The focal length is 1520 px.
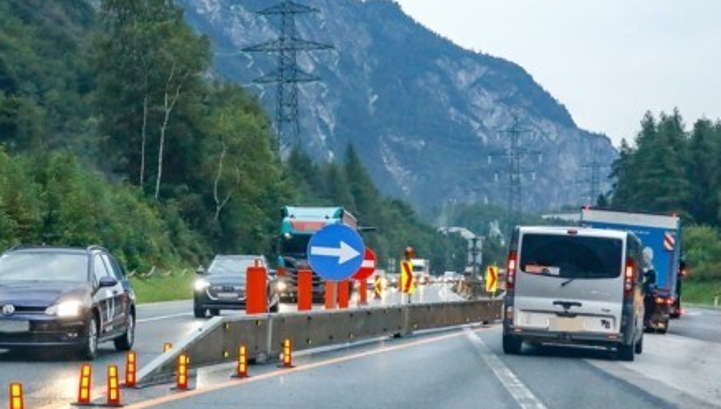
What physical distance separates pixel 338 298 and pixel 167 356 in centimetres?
1206

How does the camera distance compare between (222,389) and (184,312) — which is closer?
(222,389)

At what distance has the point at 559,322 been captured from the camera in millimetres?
23481

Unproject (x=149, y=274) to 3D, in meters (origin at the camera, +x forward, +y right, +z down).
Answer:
(66.72, -9.27, 3.05)

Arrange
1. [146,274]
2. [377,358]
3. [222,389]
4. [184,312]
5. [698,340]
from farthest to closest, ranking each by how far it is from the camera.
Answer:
1. [146,274]
2. [184,312]
3. [698,340]
4. [377,358]
5. [222,389]

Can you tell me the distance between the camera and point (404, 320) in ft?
98.2

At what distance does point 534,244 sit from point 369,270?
586cm

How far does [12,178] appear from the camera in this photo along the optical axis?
52.9m

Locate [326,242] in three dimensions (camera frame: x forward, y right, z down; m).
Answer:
(22.73, -0.51, 0.57)

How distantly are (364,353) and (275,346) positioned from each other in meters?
3.20

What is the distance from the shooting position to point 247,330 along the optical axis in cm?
1894

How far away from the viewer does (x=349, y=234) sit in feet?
74.6

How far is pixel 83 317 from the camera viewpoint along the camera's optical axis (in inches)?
750

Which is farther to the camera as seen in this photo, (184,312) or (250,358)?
(184,312)

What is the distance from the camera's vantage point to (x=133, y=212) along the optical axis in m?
78.9

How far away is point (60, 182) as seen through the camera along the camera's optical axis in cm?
6064

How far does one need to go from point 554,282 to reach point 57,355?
7.83 meters

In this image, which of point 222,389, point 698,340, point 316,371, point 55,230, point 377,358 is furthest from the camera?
point 55,230

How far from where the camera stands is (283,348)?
19.2 metres

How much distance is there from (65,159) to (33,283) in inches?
1715

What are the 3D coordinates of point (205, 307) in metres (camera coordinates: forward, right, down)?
(37.33, -3.80, 2.52)

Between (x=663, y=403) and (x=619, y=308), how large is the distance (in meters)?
8.27
